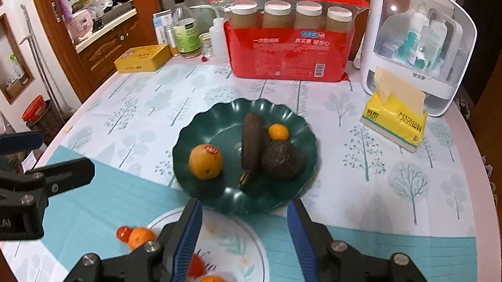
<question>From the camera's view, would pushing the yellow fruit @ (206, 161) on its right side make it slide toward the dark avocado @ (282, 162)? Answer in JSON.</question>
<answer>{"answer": "no"}</answer>
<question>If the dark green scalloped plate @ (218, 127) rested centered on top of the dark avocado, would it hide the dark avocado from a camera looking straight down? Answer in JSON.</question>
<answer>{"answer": "yes"}</answer>
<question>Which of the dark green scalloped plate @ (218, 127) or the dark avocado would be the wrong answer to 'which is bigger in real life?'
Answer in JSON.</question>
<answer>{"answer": "the dark avocado"}</answer>
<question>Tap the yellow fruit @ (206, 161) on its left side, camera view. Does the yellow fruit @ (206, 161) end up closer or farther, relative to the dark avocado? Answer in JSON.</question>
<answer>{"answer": "closer"}</answer>
